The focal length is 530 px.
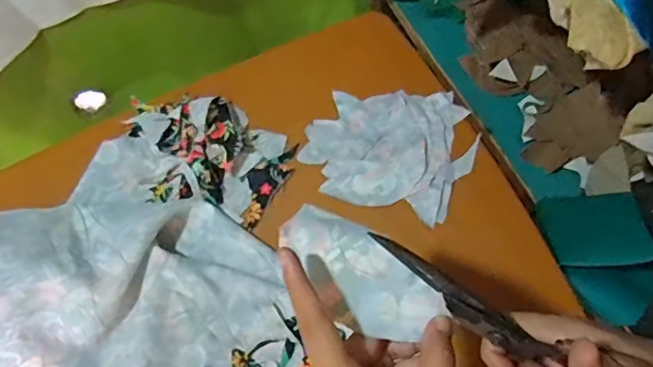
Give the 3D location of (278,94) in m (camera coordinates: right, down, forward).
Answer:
(-0.054, -0.103, 0.625)

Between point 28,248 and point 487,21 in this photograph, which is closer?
point 28,248

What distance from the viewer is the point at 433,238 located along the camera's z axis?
0.548 m

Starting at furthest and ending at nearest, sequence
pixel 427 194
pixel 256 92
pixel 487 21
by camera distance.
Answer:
pixel 487 21, pixel 256 92, pixel 427 194

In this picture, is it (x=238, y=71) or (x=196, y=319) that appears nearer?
(x=196, y=319)

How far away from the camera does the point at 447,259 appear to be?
0.539 m

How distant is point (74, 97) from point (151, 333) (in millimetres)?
589

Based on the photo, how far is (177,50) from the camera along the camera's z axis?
977mm

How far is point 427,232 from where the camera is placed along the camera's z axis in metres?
0.551

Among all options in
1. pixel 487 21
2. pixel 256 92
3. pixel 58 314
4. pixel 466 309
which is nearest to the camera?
pixel 466 309

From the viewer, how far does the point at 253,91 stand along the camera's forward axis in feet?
2.058

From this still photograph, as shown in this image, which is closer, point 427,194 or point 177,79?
point 427,194

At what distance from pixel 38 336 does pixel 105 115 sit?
23.12 inches

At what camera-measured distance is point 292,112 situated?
619 mm

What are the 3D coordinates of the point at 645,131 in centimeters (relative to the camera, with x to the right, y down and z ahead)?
(27.4, -4.5, 43.7)

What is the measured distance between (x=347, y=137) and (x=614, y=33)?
28.2 cm

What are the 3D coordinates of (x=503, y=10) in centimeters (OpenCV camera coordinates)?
(23.8, -23.0, 69.9)

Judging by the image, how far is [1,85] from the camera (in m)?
0.832

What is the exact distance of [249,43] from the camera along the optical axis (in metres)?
1.004

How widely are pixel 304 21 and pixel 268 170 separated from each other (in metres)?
0.489

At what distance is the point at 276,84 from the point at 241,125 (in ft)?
0.213

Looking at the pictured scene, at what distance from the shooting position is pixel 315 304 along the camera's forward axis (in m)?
0.265

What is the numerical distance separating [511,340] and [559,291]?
0.250 m
